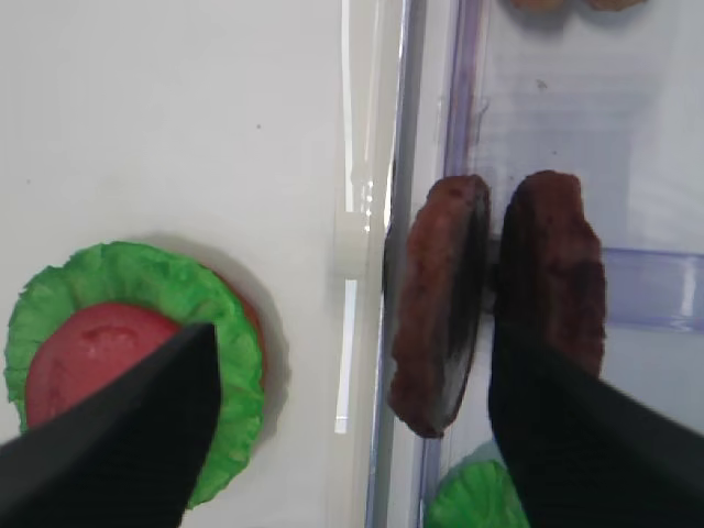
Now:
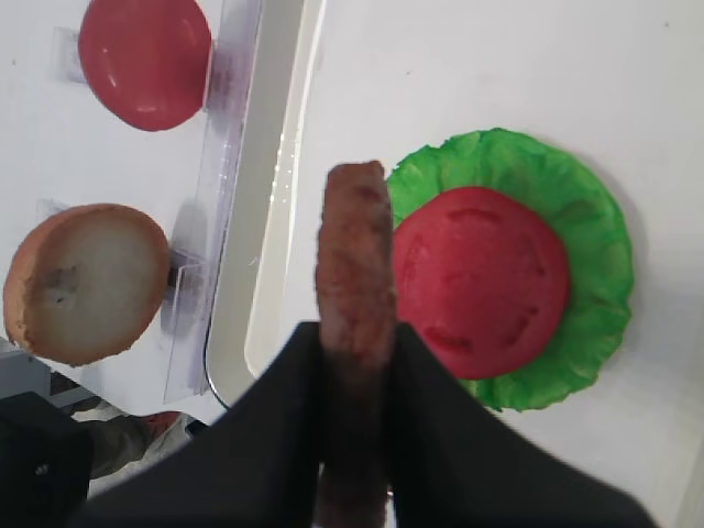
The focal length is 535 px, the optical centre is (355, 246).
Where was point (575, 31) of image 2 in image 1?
[180, 137]
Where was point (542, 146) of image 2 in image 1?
[163, 254]
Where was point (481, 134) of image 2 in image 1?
[102, 249]
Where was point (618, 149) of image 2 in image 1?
[239, 241]
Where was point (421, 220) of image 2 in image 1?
[58, 344]
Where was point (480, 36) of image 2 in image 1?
[92, 143]
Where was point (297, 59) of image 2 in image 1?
out of view
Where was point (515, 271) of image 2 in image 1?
hidden
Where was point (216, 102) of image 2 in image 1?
out of view
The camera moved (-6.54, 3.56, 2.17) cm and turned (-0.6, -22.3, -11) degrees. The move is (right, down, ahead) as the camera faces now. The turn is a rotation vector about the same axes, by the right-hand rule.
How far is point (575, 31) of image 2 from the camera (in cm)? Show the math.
Same point in image 1: (180, 137)
Lens distortion: small
With the camera's turn undone = (180, 137) rotated by (0.6, 22.3, 11) degrees = (416, 125)
Shift in x = 416 - 575 = -159 px
Pixels from centre = 416 - 355 = 61 px
Depth = (focal length · move right - pixels from centre · move ahead) / shift = (535 · (-6.54) - 61 · 2.17) / (-159) = (-3498.9 - 132.37) / (-159) = -3631.27 / (-159) = 22.8 cm
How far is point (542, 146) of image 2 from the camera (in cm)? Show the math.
Same point in image 1: (163, 254)
Lens distortion: small
With the camera's turn undone = (163, 254) rotated by (0.6, 22.3, 11) degrees = (380, 233)
Shift in x = 380 - 542 = -162 px
Pixels from centre = 380 - 355 = 25 px
Depth = (focal length · move right - pixels from centre · move ahead) / shift = (535 · (-6.54) - 25 · 2.17) / (-162) = (-3498.9 - 54.25) / (-162) = -3553.15 / (-162) = 21.9 cm
